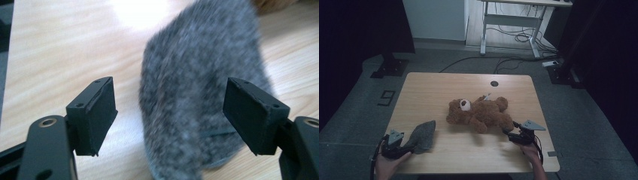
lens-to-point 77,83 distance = 18.3 centimetres
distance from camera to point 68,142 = 6.1 centimetres
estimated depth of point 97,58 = 20.2 centimetres
